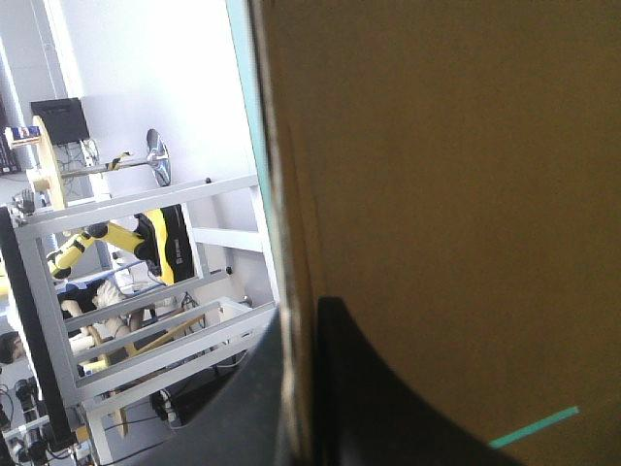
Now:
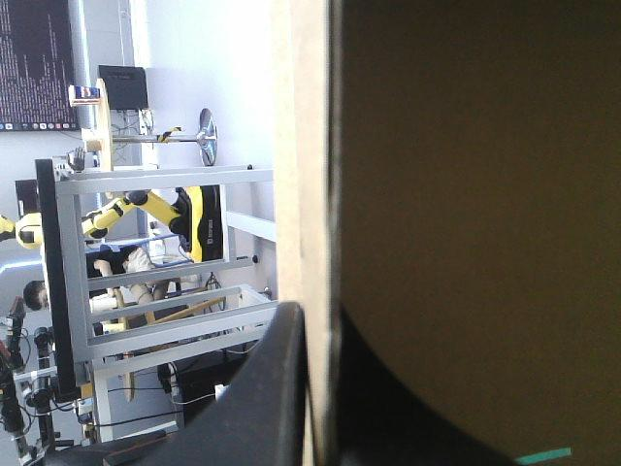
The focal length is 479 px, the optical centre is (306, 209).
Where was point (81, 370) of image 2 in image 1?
[74, 414]
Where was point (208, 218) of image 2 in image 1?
[173, 239]
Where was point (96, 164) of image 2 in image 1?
[45, 203]
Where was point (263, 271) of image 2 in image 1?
[239, 280]
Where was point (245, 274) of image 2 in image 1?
[221, 287]
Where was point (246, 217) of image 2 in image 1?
[214, 231]
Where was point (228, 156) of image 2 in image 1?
[183, 173]
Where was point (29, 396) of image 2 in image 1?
[22, 452]
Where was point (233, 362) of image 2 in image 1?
[225, 376]
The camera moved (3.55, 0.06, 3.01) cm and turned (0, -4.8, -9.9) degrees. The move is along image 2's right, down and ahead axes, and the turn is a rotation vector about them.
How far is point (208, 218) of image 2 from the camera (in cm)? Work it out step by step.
In image 1: (173, 239)
Lens distortion: small
Corrected for the turn = (173, 239) rotated by (0, 4.8, 9.9) degrees = (212, 219)
Shift in x = 212 − 208 = 4 px, too small to triangulate
Estimated depth ≈ 447.3 cm
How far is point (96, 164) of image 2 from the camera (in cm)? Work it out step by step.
In image 1: (45, 203)
Lens distortion: small
Corrected for the turn = (45, 203) rotated by (0, 4.8, 9.9) degrees = (99, 164)
Shift in x = 99 − 96 = 3 px, too small to triangulate
Estimated depth ≈ 456.1 cm
